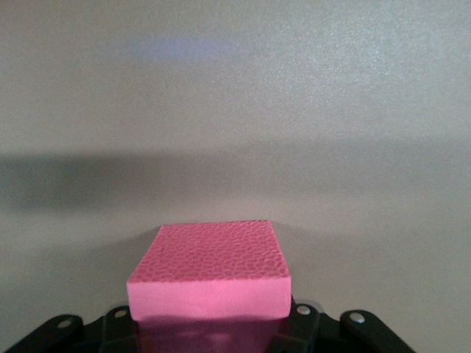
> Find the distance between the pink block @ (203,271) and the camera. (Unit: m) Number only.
0.110
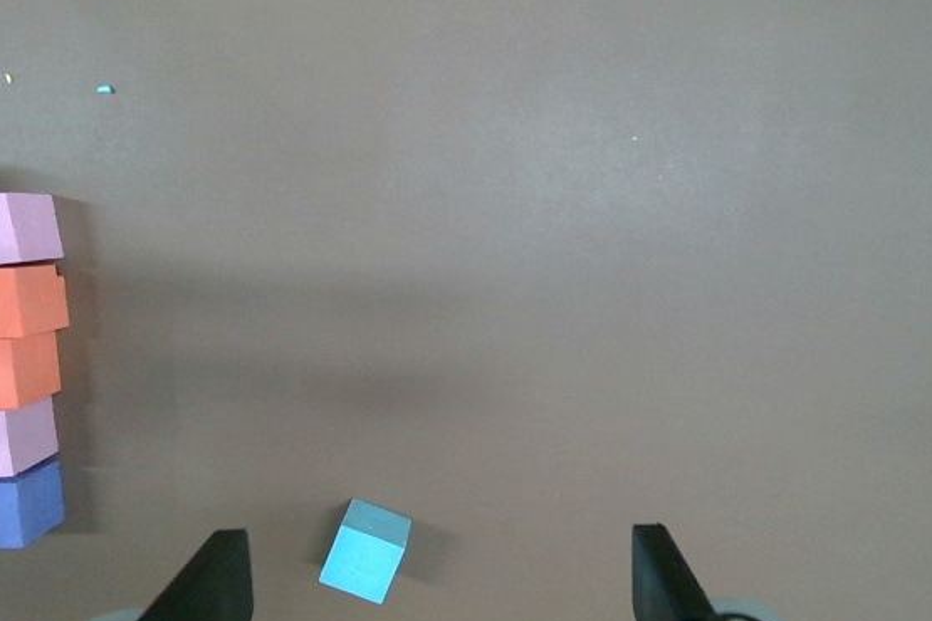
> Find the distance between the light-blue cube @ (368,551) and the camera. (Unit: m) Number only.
0.577
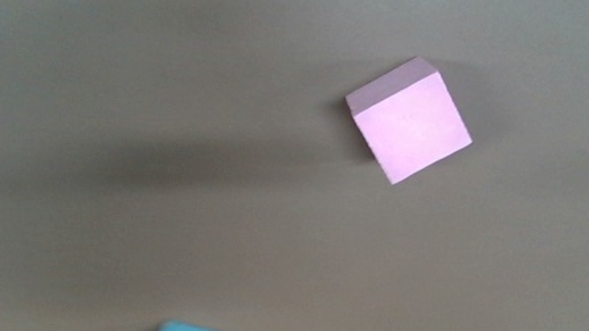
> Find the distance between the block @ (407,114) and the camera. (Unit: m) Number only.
0.347
